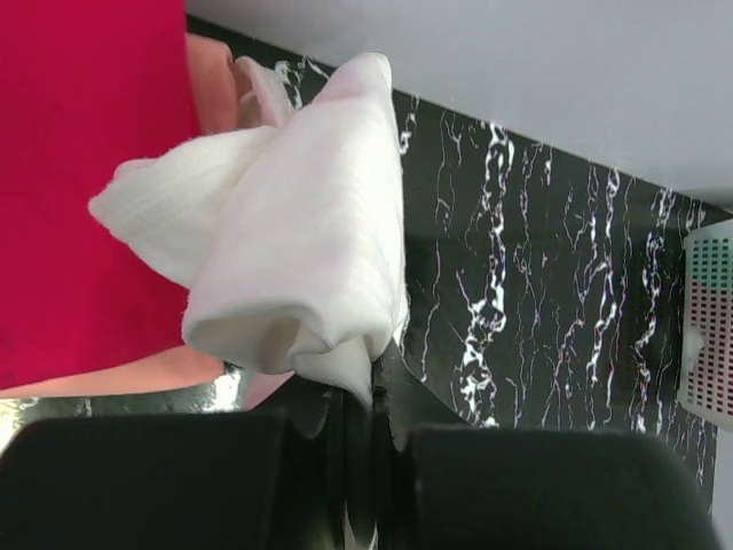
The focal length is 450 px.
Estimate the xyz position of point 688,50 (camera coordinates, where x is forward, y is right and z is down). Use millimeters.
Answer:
(298, 216, -154)

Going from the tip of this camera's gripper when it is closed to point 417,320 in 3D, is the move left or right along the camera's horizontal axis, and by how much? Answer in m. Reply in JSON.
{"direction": "right", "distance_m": 0.048}

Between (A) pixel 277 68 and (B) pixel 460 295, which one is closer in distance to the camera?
(A) pixel 277 68

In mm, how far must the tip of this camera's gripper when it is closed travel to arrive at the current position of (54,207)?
165

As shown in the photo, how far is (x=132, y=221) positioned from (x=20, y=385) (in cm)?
13.4

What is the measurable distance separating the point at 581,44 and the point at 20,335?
37.3 centimetres

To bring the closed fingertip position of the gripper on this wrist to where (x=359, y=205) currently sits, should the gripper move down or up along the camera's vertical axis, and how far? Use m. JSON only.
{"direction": "up", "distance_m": 0.042}

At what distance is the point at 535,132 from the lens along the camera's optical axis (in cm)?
47.4

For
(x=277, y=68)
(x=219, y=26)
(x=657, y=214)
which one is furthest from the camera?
(x=657, y=214)

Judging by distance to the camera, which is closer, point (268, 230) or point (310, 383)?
point (310, 383)

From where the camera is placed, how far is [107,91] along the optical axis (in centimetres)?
21.1

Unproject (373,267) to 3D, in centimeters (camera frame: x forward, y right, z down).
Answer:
(12.8, 0.2, -0.3)

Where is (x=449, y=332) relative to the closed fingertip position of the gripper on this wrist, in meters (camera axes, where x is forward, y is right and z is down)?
(0.293, 0.082, 0.034)

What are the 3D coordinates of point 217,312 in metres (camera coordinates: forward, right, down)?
(0.112, -0.038, 0.008)

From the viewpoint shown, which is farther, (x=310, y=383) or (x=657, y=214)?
(x=657, y=214)

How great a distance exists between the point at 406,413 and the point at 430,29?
0.296 meters

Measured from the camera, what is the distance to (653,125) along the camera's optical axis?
0.427 meters

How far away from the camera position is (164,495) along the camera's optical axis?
1.17 inches

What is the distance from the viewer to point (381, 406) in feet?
0.266

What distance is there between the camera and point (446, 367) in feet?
1.447

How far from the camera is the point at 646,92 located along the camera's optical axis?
0.361 m

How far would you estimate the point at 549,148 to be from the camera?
1.668ft

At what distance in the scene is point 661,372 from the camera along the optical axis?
665 mm

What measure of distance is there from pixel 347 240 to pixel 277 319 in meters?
0.030

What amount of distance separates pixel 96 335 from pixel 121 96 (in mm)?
118

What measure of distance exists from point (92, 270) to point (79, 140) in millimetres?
62

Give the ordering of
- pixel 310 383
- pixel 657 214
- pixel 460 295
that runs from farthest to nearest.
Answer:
1. pixel 657 214
2. pixel 460 295
3. pixel 310 383
